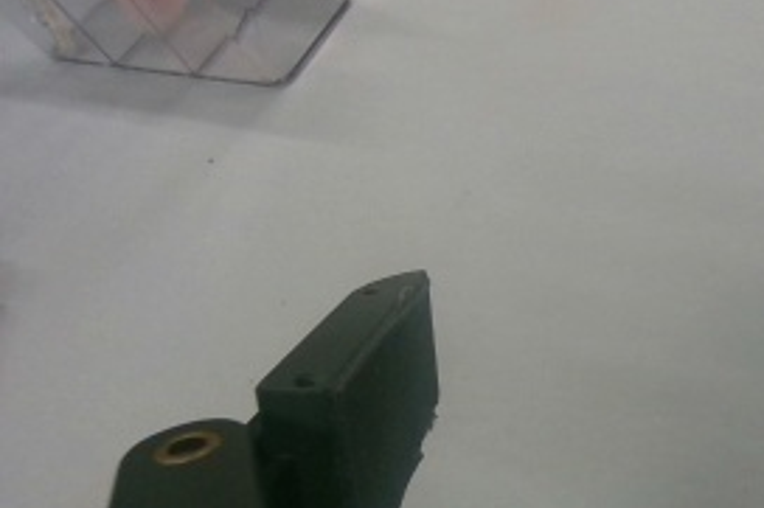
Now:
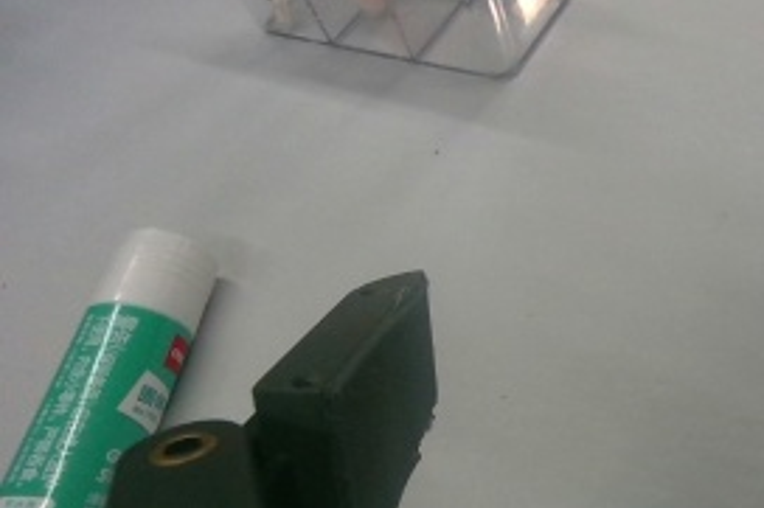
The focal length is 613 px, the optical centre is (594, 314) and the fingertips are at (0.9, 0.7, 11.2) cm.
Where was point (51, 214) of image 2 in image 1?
out of view
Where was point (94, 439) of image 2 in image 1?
out of view
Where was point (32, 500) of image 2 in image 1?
out of view
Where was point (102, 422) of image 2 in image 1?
out of view
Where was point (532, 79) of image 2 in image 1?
[308, 84]
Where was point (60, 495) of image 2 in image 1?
out of view
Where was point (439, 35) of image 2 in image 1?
[221, 49]
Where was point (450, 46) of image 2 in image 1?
[229, 58]
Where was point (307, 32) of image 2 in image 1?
[93, 56]
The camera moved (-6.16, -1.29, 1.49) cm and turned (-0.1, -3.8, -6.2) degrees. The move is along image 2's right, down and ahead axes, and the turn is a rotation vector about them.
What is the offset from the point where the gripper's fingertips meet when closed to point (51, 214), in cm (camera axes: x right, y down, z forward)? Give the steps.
In image 1: out of view, so can't triangulate
Estimated depth ≈ 22.0 cm
Right of the camera ≈ -19.7 cm
Down from the camera ≈ -3.6 cm
From the fingertips = (right, down, depth) - fingertips = (-19.7, -3.6, 22.0) - (0.9, 0.7, 11.2) = (-20.6, -4.3, 10.8) cm
Between the fingers? no
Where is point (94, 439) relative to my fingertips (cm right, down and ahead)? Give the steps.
In image 1: out of view, so can't triangulate
Estimated depth ≈ 14.6 cm
Right of the camera ≈ -12.1 cm
Down from the camera ≈ 3.0 cm
From the fingertips = (right, down, depth) - fingertips = (-12.1, 3.0, 14.6) - (0.9, 0.7, 11.2) = (-13.0, 2.3, 3.4) cm
Between the fingers? no
